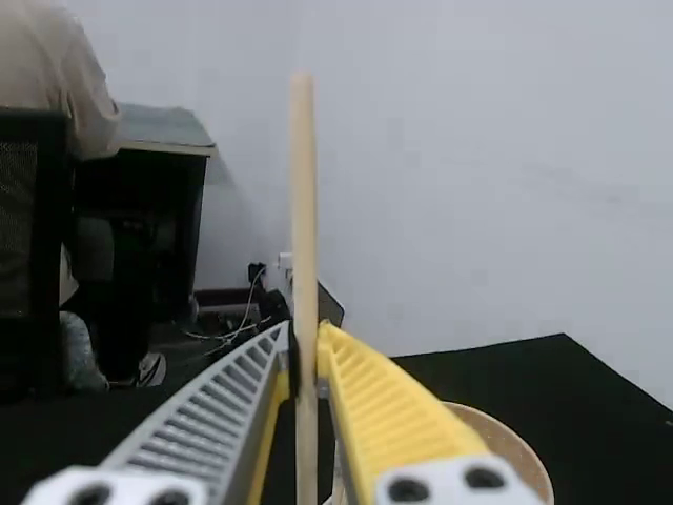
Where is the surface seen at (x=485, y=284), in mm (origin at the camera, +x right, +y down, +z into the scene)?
(266, 64, 795)

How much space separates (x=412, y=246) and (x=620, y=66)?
0.455 m

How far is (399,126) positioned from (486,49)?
0.747 feet

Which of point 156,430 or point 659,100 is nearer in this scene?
point 156,430

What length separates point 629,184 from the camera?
0.589 meters

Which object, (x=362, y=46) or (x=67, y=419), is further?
(x=362, y=46)

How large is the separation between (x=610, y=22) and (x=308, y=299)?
65.7 centimetres

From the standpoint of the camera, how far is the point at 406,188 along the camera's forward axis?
93.7 centimetres

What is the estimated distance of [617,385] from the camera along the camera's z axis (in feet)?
2.148

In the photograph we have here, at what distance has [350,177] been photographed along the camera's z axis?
1.099 metres

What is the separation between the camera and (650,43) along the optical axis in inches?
21.93

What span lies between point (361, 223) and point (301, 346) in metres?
0.956

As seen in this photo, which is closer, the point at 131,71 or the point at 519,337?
the point at 519,337

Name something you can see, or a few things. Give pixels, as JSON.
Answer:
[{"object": "single held chopstick", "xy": [302, 210]}]

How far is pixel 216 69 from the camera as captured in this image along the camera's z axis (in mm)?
1322

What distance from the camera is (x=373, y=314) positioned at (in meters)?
1.066

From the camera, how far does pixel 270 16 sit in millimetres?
1290

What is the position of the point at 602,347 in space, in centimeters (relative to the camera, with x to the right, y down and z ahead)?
(36.8, 13.5, 63.9)
